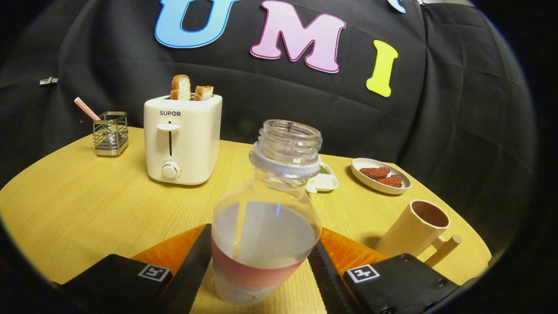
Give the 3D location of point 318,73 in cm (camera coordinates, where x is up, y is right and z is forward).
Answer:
(35.4, 15.2, 63.6)

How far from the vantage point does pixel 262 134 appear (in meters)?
0.086

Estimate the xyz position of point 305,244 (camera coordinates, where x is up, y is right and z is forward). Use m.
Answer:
(-0.056, 0.016, 0.096)

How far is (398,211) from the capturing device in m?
0.357

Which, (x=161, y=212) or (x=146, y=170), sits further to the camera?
(x=146, y=170)

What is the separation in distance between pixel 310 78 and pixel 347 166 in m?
0.382

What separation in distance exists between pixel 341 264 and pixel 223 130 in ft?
2.050

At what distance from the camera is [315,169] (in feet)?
0.291

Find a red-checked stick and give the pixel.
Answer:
[87,109]

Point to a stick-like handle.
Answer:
(446,249)

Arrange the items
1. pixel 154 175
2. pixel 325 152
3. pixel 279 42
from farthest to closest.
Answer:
pixel 325 152
pixel 279 42
pixel 154 175

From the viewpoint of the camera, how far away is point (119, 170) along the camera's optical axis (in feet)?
0.923

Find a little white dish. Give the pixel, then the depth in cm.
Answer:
(324, 180), 42.5 cm

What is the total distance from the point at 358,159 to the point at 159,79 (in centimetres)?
72.3

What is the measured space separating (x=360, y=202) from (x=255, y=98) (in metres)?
0.492

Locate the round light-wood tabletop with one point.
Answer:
[79,211]

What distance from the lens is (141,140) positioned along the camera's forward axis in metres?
0.428

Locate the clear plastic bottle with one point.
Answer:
(265, 218)

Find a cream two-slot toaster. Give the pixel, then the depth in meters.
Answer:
(183,139), 0.260 meters

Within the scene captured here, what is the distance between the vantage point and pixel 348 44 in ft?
2.013

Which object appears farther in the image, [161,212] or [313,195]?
[313,195]

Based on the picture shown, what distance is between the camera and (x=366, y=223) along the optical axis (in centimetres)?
29.8

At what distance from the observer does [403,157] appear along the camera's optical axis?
3.081 ft
